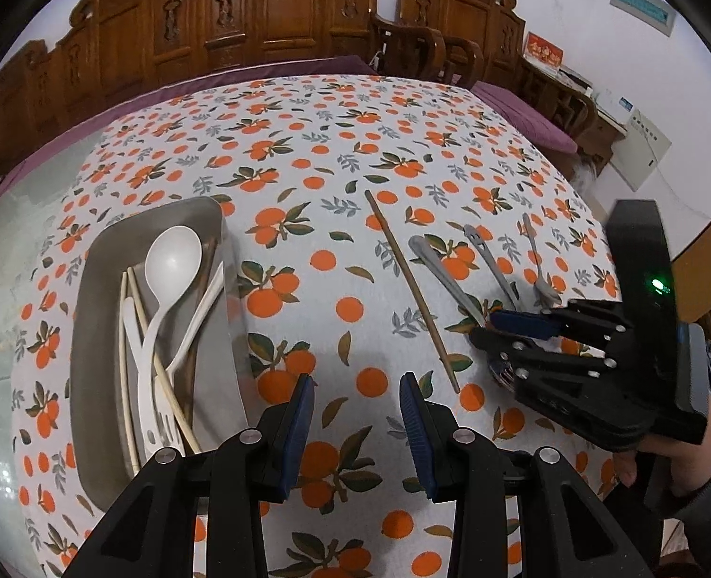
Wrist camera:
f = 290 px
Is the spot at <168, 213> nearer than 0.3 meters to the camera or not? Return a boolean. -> True
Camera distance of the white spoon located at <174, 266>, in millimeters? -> Looks like 199 millimeters.
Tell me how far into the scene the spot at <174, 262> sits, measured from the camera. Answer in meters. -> Estimated at 0.200 meters.
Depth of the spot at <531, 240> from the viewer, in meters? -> It's roughly 0.293 meters from the lens.
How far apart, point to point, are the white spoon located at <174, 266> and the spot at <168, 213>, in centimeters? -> Somewhere around 4.2 centimeters.
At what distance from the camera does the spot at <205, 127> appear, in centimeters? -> Estimated at 34.5 centimeters.
